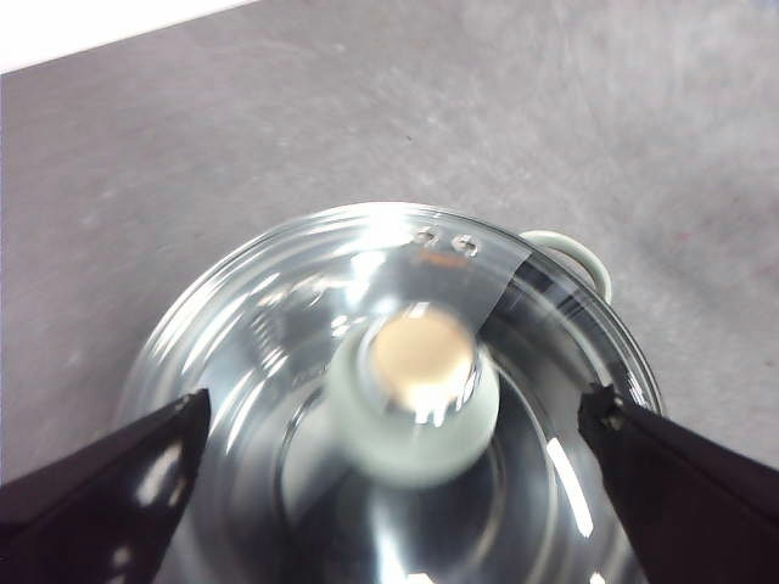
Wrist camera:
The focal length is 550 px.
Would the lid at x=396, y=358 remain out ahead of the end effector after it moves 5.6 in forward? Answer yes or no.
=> No
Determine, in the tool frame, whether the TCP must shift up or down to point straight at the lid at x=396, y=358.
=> Down
